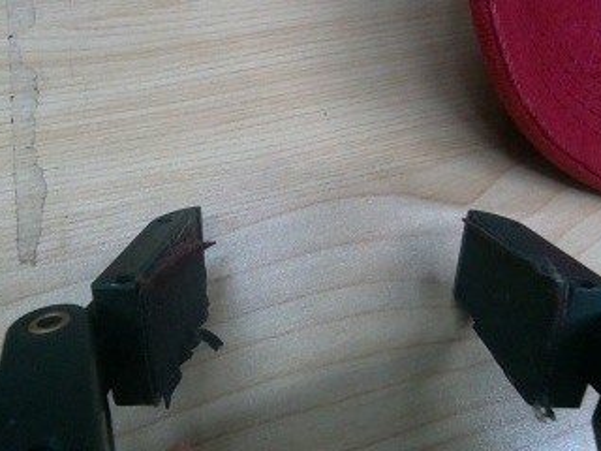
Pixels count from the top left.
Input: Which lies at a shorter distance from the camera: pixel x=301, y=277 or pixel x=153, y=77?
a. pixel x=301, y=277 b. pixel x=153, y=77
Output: a.
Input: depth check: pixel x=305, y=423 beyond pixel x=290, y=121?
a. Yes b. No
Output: b.
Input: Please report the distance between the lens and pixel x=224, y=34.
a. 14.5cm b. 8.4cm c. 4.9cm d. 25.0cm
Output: a.
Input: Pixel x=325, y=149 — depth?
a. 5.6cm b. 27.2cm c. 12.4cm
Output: c.
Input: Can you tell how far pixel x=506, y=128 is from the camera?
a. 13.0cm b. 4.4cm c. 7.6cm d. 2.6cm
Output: a.
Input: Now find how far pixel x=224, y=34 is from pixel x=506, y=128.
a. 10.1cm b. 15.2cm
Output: a.
